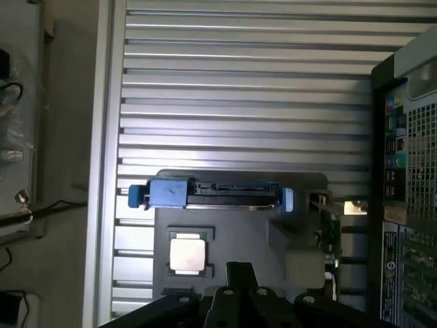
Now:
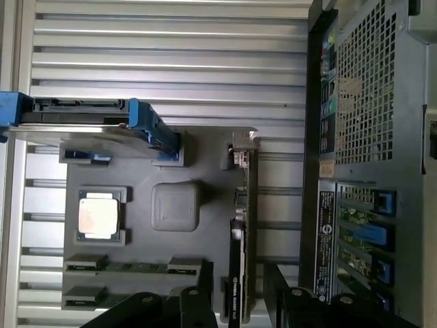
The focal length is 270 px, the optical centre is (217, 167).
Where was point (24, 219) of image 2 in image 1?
[114, 255]
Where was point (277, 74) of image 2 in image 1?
[341, 124]
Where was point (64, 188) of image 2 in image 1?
[150, 227]
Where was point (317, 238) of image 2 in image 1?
[383, 274]
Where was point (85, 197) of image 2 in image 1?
[175, 237]
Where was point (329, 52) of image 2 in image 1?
[395, 112]
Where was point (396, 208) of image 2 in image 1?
out of view
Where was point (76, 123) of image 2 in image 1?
[233, 204]
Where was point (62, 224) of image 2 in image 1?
[149, 260]
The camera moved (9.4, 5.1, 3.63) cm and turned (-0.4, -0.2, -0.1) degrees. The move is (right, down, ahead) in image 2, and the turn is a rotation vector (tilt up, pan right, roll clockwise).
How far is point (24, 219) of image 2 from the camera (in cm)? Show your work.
Same point in image 1: (114, 255)
Lens distortion: small
Corrected for the turn = (114, 255) rotated by (0.4, 0.2, 0.1) degrees = (115, 253)
Shift in x = 115 - 24 = 91 px
Pixels from centre = 115 - 217 = -102 px
Depth = (focal length * move right - pixels from centre * move ahead) / shift = (270 * 9.4 - (-102) * 3.63) / 91 = (2538 - (-370.26)) / 91 = 2908.26 / 91 = 32.0 cm
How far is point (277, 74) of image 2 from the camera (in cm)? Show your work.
Same point in image 1: (341, 124)
Lens distortion: small
Corrected for the turn = (341, 124) rotated by (0.4, 0.2, 0.1) degrees = (342, 122)
Shift in x = 342 - 277 = 65 px
Pixels from centre = 342 - 217 = 125 px
Depth = (focal length * move right - pixels from centre * move ahead) / shift = (270 * 9.4 - 125 * 3.63) / 65 = (2538 - 453.75) / 65 = 2084.25 / 65 = 32.1 cm
